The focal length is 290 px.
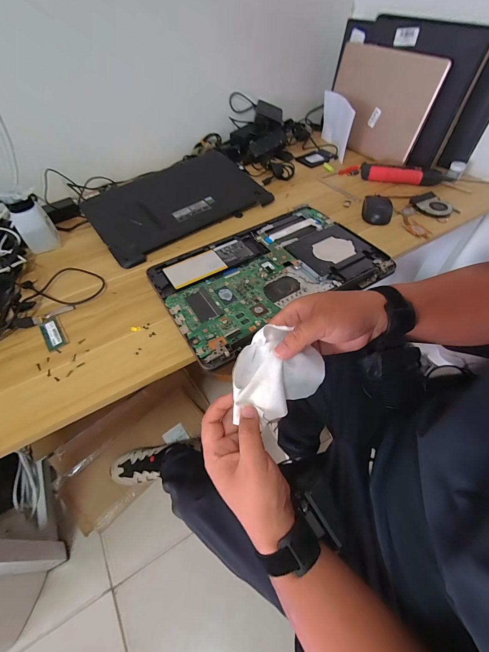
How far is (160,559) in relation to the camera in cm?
80.8

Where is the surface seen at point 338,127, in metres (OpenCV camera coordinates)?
(0.241, -0.508, 0.736)

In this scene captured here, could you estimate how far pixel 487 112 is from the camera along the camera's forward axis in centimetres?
61.8

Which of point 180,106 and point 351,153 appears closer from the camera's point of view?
point 180,106

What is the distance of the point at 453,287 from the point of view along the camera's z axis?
327mm

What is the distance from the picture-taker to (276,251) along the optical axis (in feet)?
1.73

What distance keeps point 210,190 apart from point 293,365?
1.623 feet

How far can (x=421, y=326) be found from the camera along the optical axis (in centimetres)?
32.9

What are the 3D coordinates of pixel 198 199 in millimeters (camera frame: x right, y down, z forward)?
(-101, -276, 628)

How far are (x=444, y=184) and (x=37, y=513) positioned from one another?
1.39 m

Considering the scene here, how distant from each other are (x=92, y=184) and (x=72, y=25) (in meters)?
0.29

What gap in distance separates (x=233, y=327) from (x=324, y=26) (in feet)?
2.42

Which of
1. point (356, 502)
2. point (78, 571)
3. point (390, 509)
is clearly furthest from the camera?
point (78, 571)

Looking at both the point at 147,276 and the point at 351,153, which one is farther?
the point at 351,153

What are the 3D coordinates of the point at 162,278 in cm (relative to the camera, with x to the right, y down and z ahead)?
(-14.3, -8.4, 50.3)

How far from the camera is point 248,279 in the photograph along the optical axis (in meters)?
0.49

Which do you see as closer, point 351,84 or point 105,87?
point 105,87

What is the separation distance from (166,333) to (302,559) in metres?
0.32

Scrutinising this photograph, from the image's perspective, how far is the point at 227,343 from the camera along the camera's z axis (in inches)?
16.30

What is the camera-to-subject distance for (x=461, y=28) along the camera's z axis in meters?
0.56

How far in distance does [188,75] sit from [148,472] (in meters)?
1.05

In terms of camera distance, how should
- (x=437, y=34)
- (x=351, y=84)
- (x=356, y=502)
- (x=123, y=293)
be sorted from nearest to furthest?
(x=356, y=502) → (x=123, y=293) → (x=437, y=34) → (x=351, y=84)

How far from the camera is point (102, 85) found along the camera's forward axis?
60.8 centimetres
